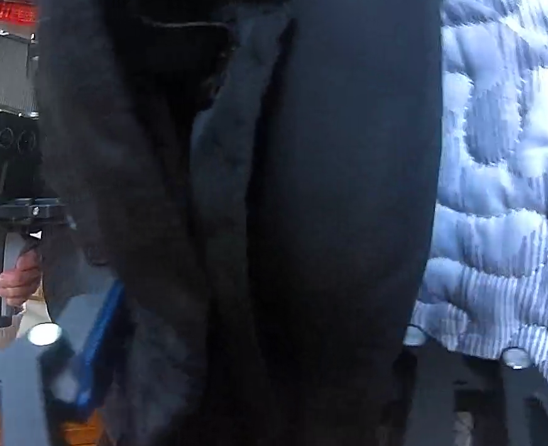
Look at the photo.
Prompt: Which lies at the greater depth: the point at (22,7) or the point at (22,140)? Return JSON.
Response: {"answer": "point at (22,7)"}

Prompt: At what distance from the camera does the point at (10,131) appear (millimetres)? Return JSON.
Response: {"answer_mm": 321}

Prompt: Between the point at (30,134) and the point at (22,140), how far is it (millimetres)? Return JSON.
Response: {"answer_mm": 12}

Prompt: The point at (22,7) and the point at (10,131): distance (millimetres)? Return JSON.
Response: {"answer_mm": 2177}

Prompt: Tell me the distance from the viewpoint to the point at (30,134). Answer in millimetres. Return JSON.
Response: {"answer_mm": 344}

